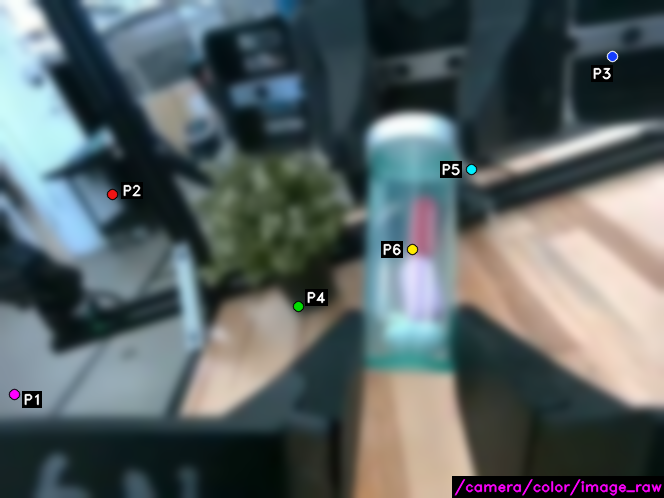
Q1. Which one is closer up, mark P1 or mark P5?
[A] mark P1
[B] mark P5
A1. B

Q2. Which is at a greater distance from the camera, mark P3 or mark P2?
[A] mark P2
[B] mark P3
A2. A

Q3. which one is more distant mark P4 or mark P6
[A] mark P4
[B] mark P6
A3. A

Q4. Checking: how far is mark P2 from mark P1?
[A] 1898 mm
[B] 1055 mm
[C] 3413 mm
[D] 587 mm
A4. A

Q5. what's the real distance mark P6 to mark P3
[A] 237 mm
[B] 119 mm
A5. B

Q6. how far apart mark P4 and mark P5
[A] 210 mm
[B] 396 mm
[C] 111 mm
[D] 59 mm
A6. B

